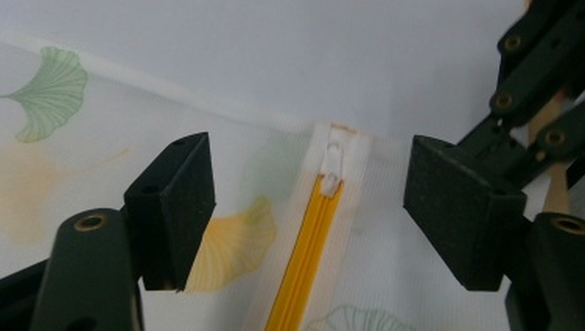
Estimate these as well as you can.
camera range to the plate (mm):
Plate not visible
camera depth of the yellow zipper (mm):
133
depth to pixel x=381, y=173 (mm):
157
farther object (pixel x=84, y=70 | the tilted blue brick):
Not in the image
